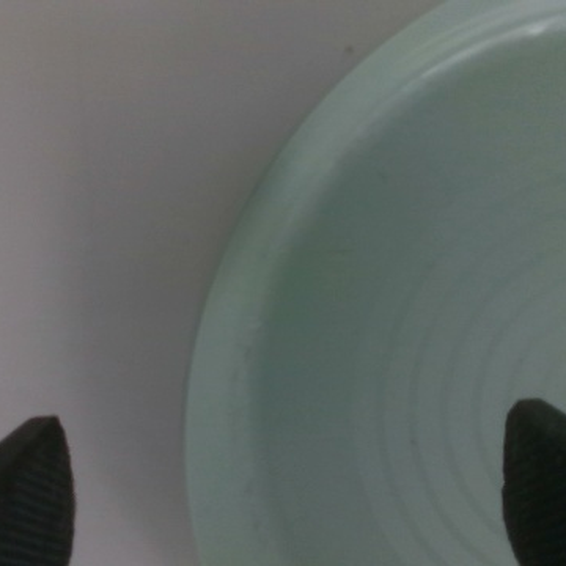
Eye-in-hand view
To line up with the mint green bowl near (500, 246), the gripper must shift right.
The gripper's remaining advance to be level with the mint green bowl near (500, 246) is 5.3 cm.
